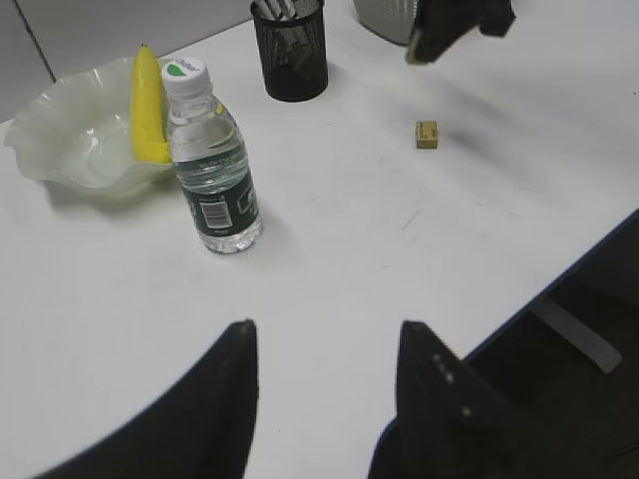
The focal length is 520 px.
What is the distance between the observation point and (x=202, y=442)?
7.4cm

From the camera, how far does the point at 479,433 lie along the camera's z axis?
0.249ft

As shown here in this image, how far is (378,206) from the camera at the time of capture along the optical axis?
490 millimetres

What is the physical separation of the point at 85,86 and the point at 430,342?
0.599m

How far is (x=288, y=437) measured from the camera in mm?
356

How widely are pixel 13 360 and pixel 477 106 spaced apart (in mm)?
509

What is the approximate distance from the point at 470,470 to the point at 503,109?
56.1 centimetres

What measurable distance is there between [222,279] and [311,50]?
286 millimetres

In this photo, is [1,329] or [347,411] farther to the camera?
[1,329]

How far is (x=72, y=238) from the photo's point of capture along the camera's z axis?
49.5 cm

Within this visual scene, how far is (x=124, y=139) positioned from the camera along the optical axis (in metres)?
0.592

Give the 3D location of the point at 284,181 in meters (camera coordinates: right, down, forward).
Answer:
(-0.036, -0.059, 0.525)

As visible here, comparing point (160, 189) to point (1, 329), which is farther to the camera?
point (160, 189)

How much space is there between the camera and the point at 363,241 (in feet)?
1.522

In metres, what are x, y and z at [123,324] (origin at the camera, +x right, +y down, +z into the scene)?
(-0.159, 0.069, 0.427)

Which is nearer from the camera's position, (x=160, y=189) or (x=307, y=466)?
(x=307, y=466)

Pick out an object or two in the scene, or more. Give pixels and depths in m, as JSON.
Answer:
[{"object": "black pen holder", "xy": [294, 53], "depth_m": 0.568}]

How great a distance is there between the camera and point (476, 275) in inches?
16.96
